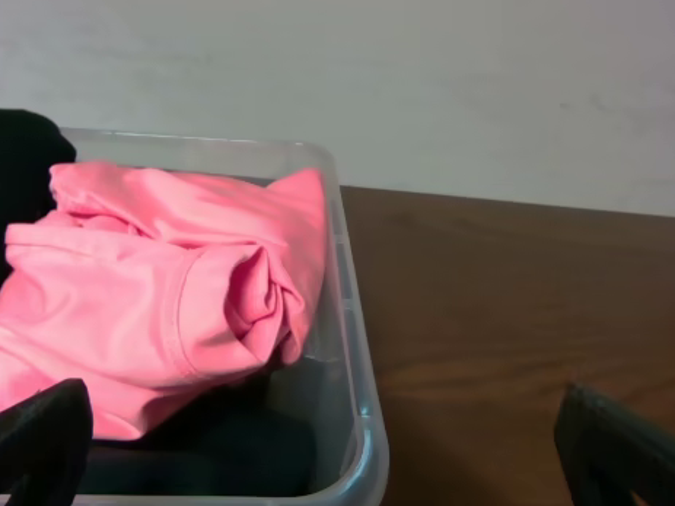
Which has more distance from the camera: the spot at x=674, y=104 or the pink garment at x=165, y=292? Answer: The farther one is the spot at x=674, y=104.
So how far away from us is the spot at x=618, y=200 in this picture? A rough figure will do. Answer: Depth: 632 mm.
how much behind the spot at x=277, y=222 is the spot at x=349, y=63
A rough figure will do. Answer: 319 mm.
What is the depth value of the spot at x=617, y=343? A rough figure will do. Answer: That's 401 mm.
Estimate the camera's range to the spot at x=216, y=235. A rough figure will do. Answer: Around 201 mm.
